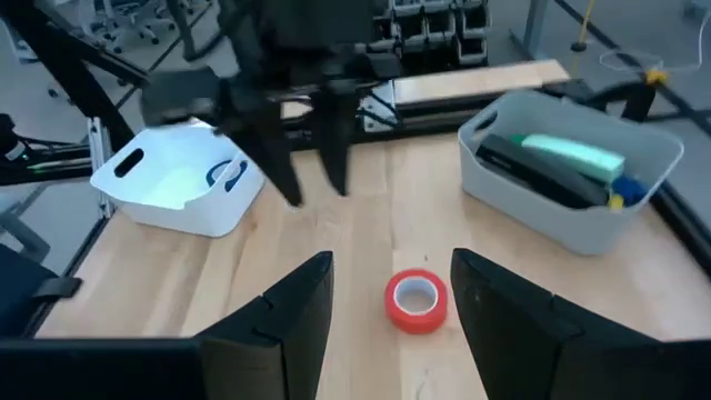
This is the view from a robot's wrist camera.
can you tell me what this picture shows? a robot gripper's view of a wooden work table with a red roll of tape, a white bin on the left, a grey bin of items on the right, and another dark gripper reaching in from above.
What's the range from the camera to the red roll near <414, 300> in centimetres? 37.0
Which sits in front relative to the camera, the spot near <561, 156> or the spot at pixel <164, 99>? spot at pixel <164, 99>
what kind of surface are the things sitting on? they're on a light wooden tabletop.
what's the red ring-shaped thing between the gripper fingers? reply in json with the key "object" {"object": "roll of tape"}
